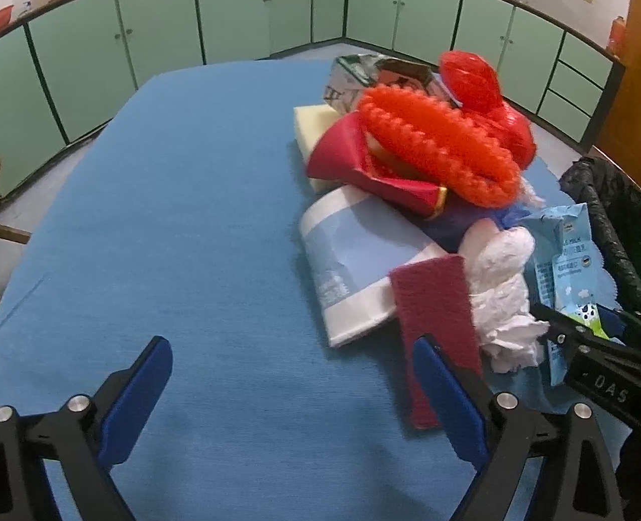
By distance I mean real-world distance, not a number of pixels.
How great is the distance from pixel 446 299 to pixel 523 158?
0.348 ft

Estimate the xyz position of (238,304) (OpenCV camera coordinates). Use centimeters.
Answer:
(-4.6, 2.5, 17.0)

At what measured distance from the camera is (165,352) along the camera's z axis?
100 millimetres

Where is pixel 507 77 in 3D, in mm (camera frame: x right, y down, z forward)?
(1236, -1146, 1456)

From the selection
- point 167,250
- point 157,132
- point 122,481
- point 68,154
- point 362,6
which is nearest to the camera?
point 122,481

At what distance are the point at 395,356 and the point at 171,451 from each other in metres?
0.13

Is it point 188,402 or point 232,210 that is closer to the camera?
point 188,402

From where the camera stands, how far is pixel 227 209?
8.46 inches

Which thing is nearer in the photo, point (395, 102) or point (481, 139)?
point (481, 139)

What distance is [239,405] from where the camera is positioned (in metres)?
0.14

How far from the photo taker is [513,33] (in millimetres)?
1215

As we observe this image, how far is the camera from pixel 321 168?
0.17 metres

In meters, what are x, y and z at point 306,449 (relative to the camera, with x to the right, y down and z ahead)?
(-0.005, 0.089, 0.127)

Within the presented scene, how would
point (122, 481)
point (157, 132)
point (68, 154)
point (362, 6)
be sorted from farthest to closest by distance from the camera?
1. point (362, 6)
2. point (68, 154)
3. point (157, 132)
4. point (122, 481)

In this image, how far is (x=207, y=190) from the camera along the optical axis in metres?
0.23

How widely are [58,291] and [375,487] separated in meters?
0.23

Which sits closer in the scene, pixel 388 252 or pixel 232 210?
pixel 388 252

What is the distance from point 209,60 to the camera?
134.3 centimetres

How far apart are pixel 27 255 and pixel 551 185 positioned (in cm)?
52.5

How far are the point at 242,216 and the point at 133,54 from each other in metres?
1.44

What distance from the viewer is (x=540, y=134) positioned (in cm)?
143.4

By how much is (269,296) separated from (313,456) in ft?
0.30

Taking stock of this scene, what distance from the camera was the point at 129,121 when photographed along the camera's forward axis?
294mm
